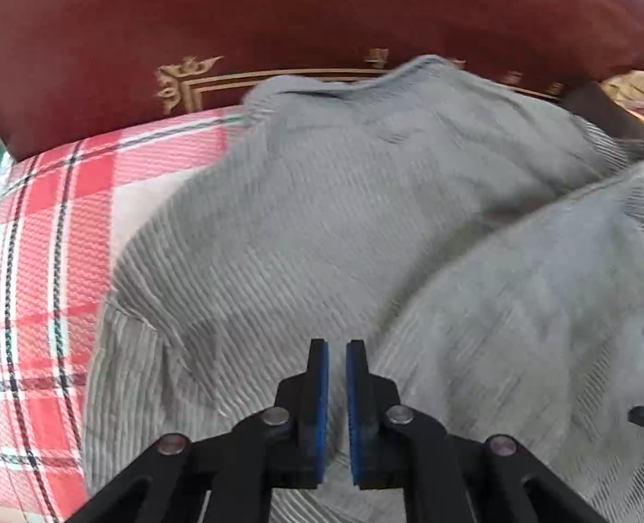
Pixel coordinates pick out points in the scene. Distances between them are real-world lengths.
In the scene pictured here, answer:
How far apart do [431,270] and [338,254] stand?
0.164 feet

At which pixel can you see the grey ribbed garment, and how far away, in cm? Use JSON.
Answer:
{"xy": [349, 225], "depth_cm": 17.0}

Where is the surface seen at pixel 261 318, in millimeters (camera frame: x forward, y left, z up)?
(145, 27, -25)

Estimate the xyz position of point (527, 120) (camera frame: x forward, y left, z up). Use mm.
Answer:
(219, -166, 118)

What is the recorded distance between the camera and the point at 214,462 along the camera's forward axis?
62 millimetres

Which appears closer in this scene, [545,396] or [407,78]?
[545,396]

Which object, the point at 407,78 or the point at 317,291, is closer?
the point at 317,291

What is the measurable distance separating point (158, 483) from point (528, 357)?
185 millimetres

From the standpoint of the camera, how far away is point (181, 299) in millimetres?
144

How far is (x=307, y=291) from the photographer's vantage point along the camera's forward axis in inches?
6.01

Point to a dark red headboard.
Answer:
(295, 7)

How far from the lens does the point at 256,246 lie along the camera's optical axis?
15.8 centimetres

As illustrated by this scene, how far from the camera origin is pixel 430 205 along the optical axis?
0.18 metres

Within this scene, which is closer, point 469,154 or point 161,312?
point 161,312

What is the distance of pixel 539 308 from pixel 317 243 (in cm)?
13.7

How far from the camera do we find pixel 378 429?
0.07 metres

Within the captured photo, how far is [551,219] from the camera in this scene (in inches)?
7.20

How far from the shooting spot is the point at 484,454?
2.26 inches

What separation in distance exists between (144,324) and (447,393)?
0.15 metres
